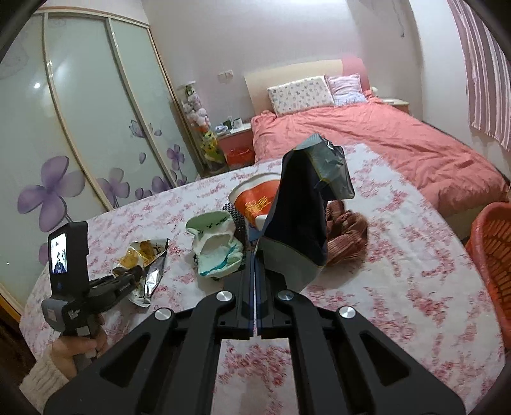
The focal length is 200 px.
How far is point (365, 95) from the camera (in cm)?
172.9
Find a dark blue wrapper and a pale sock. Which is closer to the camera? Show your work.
Dark blue wrapper: at (303, 220), depth: about 10.3 cm
Pale sock: at (217, 246), depth: about 25.9 cm
Compare the depths: 10.3 < 25.9
Answer: dark blue wrapper
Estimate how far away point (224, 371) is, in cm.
13.4
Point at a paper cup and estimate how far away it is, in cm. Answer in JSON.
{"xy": [259, 201], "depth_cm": 24.4}
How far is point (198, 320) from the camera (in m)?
0.07
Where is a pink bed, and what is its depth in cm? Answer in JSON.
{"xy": [383, 140], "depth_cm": 93.9}
